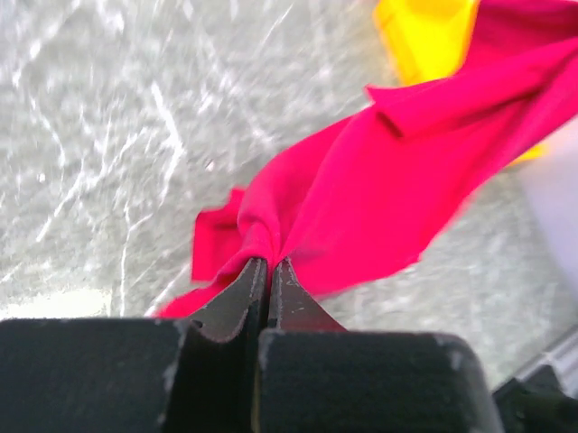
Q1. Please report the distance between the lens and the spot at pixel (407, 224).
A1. 283mm

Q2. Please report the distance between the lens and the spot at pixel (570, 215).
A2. 664mm

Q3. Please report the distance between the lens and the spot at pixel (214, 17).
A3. 513mm

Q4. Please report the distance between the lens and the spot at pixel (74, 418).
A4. 29mm

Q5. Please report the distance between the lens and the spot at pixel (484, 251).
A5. 602mm

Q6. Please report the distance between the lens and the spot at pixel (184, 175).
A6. 423mm

